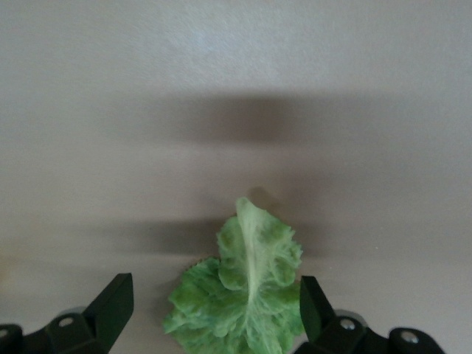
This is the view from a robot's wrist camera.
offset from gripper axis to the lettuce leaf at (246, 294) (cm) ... right by 1.8 / down by 3.2
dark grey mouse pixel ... no dark grey mouse in view
